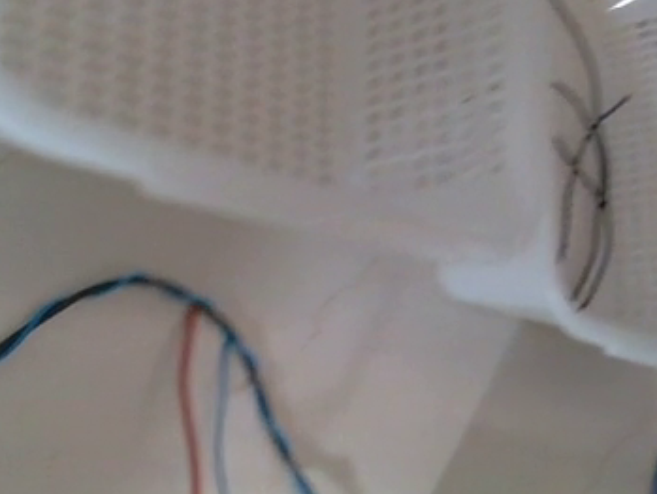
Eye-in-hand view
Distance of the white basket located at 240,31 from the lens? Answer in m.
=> 0.378 meters
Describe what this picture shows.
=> A blurry view shows white perforated plastic baskets on a pale surface, with blue, black and red wires in front and dark grey wire in the basket on the right.
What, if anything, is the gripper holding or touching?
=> No gripper can be seen in the photo, so nothing is visibly being held.
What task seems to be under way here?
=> Possibly sorting cables into baskets
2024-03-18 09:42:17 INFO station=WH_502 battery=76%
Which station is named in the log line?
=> WH_502
